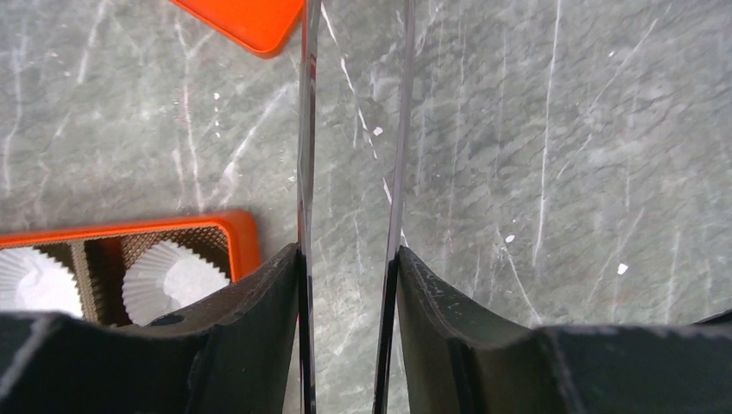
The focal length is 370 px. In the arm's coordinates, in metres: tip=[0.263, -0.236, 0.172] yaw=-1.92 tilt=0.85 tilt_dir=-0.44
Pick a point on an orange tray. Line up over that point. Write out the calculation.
Orange tray: pixel (257, 21)
Where the gripper would land: (338, 222)
Offset right in the picture: about -0.064 m
Offset up in the picture: about 0.155 m
Picture right, in the arm's axes = (cos(yaw), sin(yaw)) = (cos(-1.92), sin(-1.92)) = (-0.342, -0.940)
Picture up, in the arm's axes = (-sin(yaw), cos(yaw)) = (0.940, -0.342)
Move = offset right * picture right + offset up * picture up = -0.064 * (-0.342, -0.940) + 0.155 * (0.940, -0.342) = (0.168, 0.007) m
Target = tip + move = (0.263, -0.236) + (0.168, 0.007) = (0.431, -0.229) m
Distance to move = sqrt(0.168^2 + 0.007^2) = 0.168 m
Already lined up (within 0.02 m)? 0.168 >= 0.02, so no
